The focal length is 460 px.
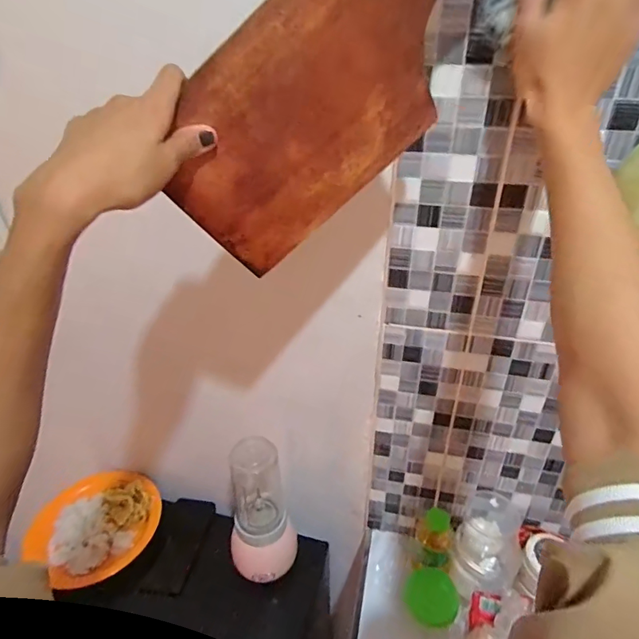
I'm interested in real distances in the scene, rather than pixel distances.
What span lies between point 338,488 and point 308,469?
0.194 feet

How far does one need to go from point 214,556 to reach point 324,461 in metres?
0.242

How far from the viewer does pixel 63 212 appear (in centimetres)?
25.3

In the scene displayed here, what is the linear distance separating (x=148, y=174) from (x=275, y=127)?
0.108 metres

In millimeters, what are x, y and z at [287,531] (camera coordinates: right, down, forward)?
(-52, 340, 732)

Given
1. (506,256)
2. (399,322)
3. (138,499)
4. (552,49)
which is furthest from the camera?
(138,499)

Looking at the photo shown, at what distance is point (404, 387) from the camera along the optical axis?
1.939ft

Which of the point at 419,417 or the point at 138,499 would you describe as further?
the point at 138,499

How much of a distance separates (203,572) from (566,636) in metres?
0.681

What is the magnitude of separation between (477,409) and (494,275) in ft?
0.622

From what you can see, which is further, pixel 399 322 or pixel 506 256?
pixel 399 322

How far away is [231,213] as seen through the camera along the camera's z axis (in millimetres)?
367

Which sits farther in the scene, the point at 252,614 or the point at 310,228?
the point at 252,614

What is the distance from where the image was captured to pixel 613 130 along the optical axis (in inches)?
15.67

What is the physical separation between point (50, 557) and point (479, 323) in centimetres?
73.3

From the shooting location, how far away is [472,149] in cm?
43.0

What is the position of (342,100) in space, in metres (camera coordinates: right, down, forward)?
(0.017, -0.167, 0.348)

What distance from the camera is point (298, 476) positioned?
0.717 m

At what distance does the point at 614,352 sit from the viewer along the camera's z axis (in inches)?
10.22

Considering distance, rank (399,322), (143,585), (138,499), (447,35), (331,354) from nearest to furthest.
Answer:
1. (447,35)
2. (399,322)
3. (331,354)
4. (143,585)
5. (138,499)

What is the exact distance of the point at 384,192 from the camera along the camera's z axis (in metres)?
0.481

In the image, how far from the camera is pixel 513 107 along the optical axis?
404 millimetres

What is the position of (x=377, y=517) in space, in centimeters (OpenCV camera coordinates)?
(9.4, 31.9, 73.5)
